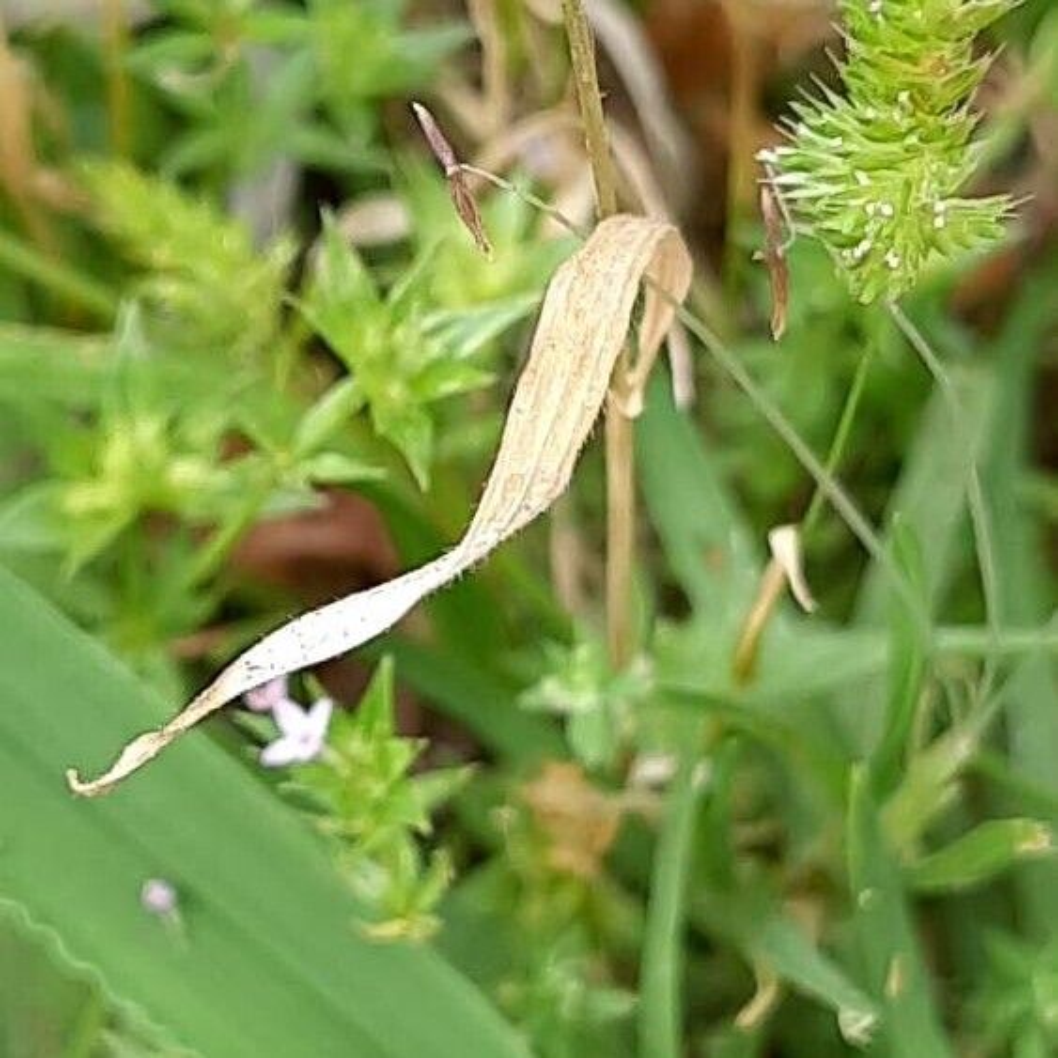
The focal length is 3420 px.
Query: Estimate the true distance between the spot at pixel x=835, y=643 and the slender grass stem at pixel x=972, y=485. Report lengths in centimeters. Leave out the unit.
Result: 2.1
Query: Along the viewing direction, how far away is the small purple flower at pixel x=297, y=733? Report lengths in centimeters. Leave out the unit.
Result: 17.1
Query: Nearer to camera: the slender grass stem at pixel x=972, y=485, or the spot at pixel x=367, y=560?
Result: slender grass stem at pixel x=972, y=485
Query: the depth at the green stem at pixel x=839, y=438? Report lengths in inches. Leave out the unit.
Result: 6.8
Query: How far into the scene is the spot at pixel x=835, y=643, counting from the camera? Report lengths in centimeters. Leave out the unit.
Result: 19.2
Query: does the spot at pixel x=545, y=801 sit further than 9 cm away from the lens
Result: yes
